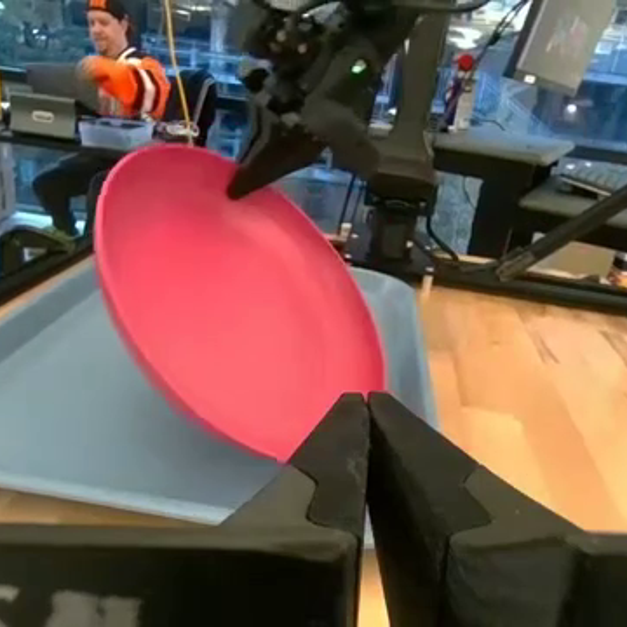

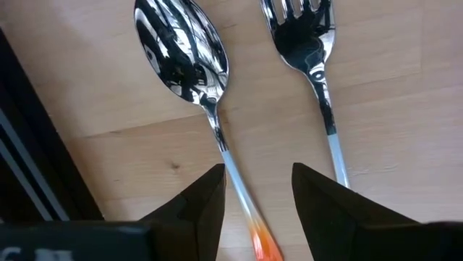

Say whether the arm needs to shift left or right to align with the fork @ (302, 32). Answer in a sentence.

That's right.

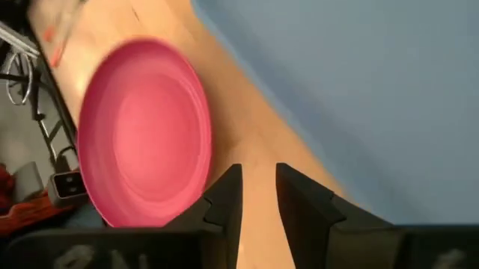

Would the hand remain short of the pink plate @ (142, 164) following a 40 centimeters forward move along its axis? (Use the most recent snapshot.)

No.

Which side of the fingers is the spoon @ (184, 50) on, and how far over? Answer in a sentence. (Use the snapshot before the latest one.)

It's 3.4 centimeters left.

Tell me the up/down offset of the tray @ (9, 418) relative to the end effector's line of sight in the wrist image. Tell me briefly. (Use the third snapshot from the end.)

Looks like 13.9 centimeters down.

